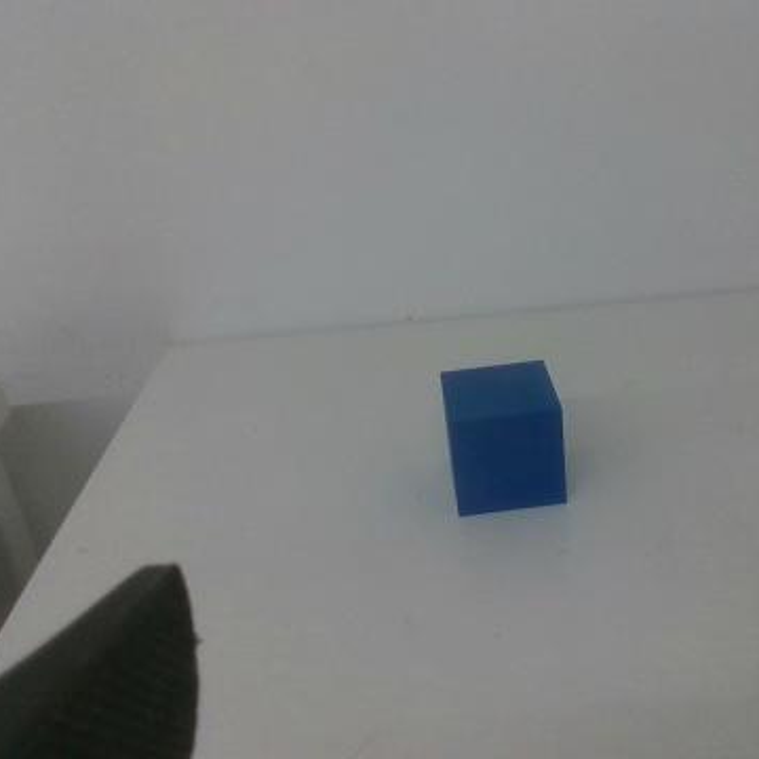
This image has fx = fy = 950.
Q1. 100 millimetres of clearance, enough for the blue cube? Reply YES or NO.
A1. YES

